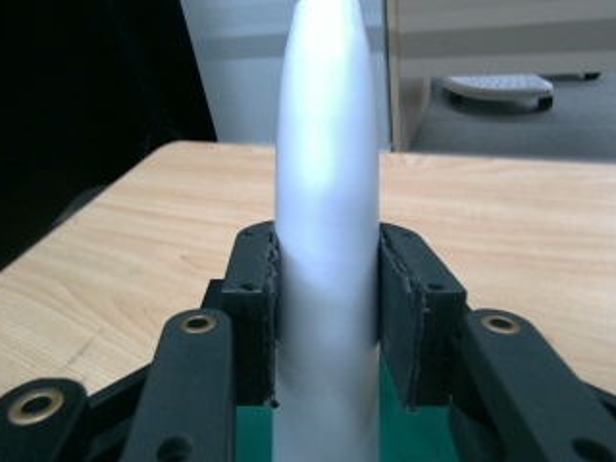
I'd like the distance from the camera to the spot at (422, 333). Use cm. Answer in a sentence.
The depth is 7.5 centimetres.
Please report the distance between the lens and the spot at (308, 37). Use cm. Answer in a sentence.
It's 8.9 centimetres away.
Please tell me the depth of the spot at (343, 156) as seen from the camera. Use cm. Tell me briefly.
Estimated at 8.9 centimetres.
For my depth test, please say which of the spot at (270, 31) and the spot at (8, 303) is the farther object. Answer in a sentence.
That's the spot at (270, 31).
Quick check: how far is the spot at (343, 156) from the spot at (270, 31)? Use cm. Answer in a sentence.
That's roughly 140.5 centimetres.
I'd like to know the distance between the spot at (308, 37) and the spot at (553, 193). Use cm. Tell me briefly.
About 29.6 centimetres apart.
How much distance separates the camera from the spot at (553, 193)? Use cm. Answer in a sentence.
The spot at (553, 193) sits about 32.1 centimetres away.
